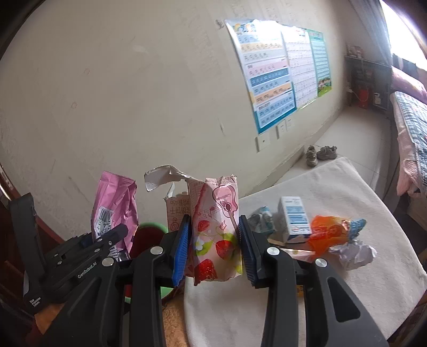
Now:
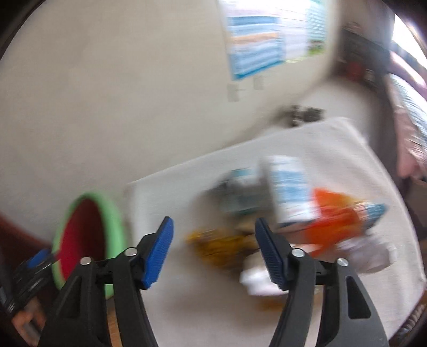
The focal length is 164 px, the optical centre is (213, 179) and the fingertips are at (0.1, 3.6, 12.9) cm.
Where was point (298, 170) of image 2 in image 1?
[299, 205]
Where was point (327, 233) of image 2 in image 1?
[320, 243]
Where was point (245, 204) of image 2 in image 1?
[264, 229]
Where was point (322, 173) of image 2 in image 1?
[321, 205]
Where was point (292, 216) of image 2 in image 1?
[293, 233]
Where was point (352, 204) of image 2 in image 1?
[340, 221]
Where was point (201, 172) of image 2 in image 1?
[237, 210]
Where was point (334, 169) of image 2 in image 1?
[333, 200]
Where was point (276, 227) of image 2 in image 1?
[284, 241]
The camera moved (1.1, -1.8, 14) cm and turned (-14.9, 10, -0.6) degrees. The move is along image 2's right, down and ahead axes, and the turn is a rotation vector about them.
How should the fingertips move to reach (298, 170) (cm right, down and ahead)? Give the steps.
Same point in image 1: (299, 205)
Lens distortion: too large to triangulate
Estimated depth ≈ 21.7 cm
Right of the camera ≈ 12.5 cm
Down from the camera ≈ -1.4 cm
Offset = (right, down, depth) - fingertips = (12.5, -1.4, 21.7) - (0.1, 3.6, 12.9) = (12.4, -5.0, 8.8) cm
Would closing now pinch that exact spot? no
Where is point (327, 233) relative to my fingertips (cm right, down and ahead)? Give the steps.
Same point in image 1: (320, 243)
Lens distortion: too large to triangulate
Estimated depth ≈ 17.6 cm
Right of the camera ≈ 15.7 cm
Down from the camera ≈ 7.4 cm
Offset = (right, down, depth) - fingertips = (15.7, 7.4, 17.6) - (0.1, 3.6, 12.9) = (15.6, 3.8, 4.7) cm
Would closing now pinch that exact spot? no
